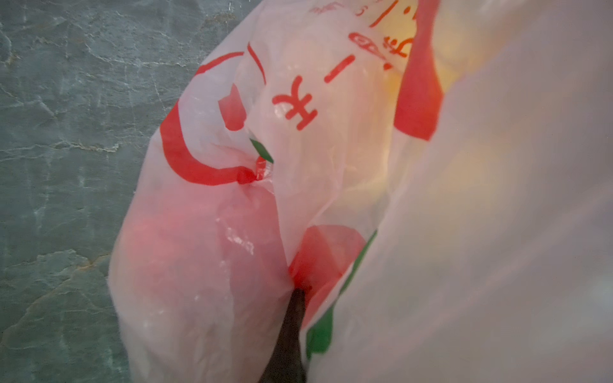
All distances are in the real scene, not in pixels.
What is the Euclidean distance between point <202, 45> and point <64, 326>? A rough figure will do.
0.18m
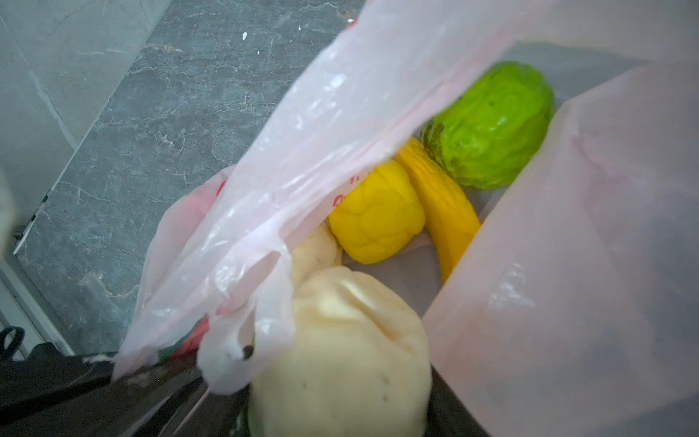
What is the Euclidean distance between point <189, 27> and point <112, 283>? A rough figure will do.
0.32m
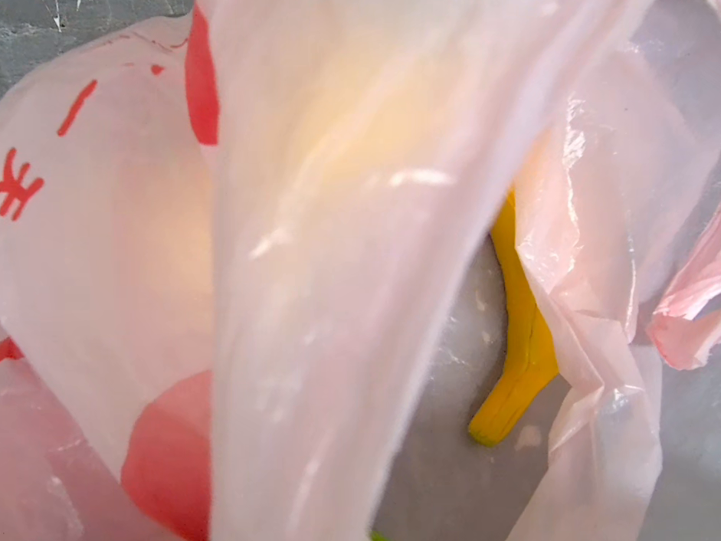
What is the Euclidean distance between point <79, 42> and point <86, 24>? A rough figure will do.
0.01m
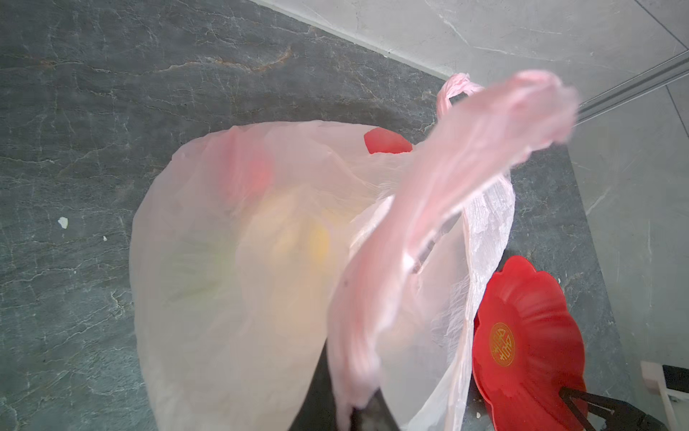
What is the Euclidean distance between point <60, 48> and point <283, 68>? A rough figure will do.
0.24m
